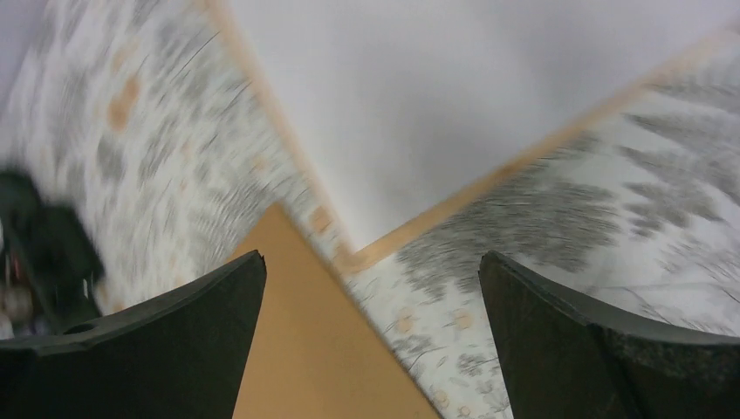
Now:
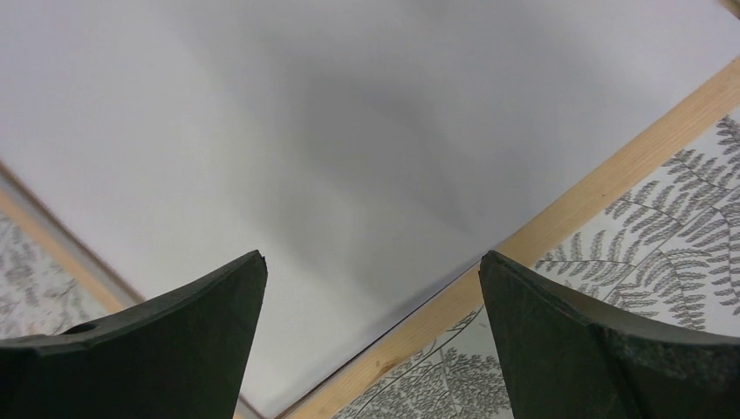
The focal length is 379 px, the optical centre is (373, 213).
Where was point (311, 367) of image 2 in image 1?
[423, 190]
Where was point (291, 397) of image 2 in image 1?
[395, 219]
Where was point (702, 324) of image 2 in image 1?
out of view
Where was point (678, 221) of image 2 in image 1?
out of view
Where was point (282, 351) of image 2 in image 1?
[400, 172]
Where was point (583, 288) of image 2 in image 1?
[717, 116]
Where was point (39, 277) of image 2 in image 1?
[208, 96]
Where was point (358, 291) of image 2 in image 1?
[489, 113]
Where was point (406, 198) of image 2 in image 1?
[559, 23]
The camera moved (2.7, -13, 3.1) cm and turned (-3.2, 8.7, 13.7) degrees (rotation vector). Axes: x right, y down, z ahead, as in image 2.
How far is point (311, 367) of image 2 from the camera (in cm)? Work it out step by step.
Match in image 1: (423, 190)
Lens distortion: small
Without the rotation = (423, 190) rotated by (3.2, -8.7, -13.7) degrees = (356, 165)
Disparity in y = 165 - 367 = -202 px
Pixels from centre = 165 - 213 = -48 px
Depth = (focal length * move down - pixels from centre * move ahead) / disparity = (379 * (-13) - (-48) * 3.1) / (-202) = (-4927 - (-148.8)) / (-202) = -4778.2 / (-202) = 23.7 cm
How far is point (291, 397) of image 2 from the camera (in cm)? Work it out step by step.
Match in image 1: (395, 219)
Lens distortion: small
Without the rotation = (395, 219) rotated by (3.2, -8.7, -13.7) degrees = (336, 199)
Disparity in y = 199 - 397 = -198 px
Pixels from centre = 199 - 213 = -14 px
Depth = (focal length * move down - pixels from centre * move ahead) / disparity = (379 * (-13) - (-14) * 3.1) / (-198) = (-4927 - (-43.4)) / (-198) = -4883.6 / (-198) = 24.7 cm
